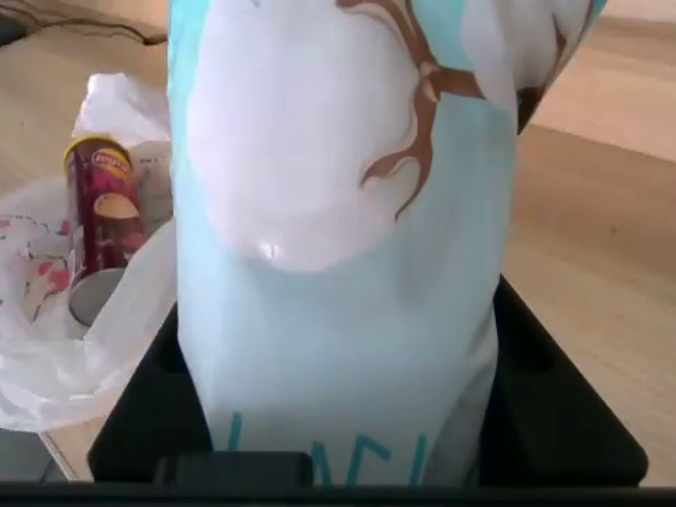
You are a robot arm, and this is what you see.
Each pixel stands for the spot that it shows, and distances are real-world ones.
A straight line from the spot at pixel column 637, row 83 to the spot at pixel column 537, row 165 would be 10.0 cm long.
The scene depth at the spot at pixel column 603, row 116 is 43.7 cm.
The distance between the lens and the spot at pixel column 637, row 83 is 40.5 cm.
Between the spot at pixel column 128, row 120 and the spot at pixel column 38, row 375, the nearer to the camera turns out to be the spot at pixel column 38, row 375.
